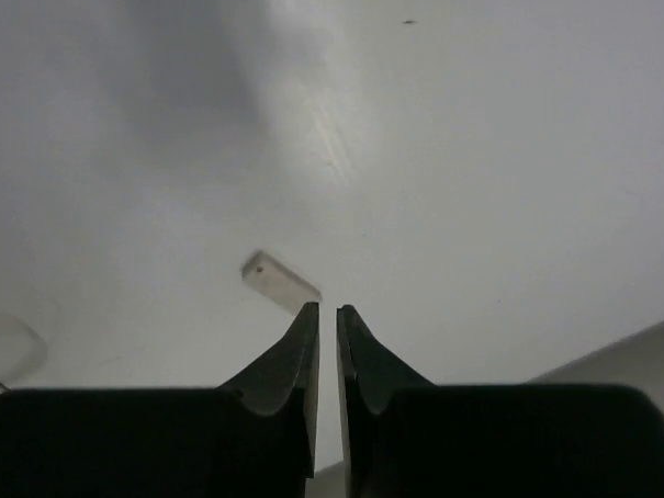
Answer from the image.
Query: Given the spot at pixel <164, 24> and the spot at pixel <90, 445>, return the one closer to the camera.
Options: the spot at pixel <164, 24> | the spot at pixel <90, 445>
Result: the spot at pixel <90, 445>
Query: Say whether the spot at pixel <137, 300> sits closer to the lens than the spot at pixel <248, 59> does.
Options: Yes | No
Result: No
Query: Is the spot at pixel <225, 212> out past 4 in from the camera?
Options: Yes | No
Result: Yes
